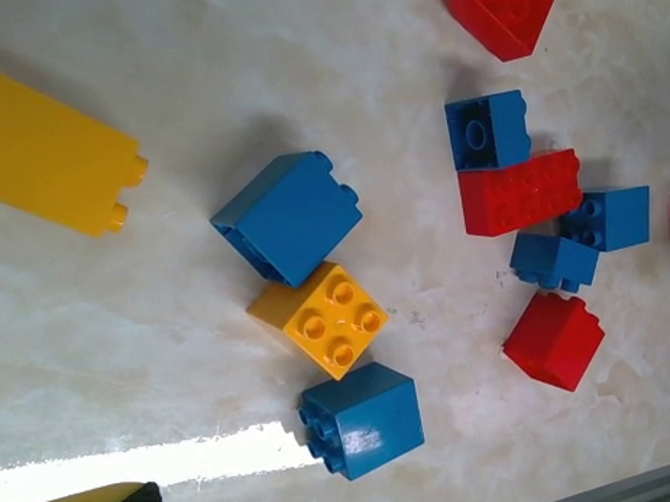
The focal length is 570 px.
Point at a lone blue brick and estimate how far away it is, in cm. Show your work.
Location: (362, 418)
Edges: (306, 444), (417, 398)
Apparent size = sqrt((417 - 306)**2 + (444 - 398)**2) = 120 px
Actual size ~ 5.2 cm
Distance = focal length * actual size / apparent size = 570 * 5.2 / 120 = 24.7 cm
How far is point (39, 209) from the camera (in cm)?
15.7
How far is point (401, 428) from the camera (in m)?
0.24
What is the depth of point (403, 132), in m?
0.26
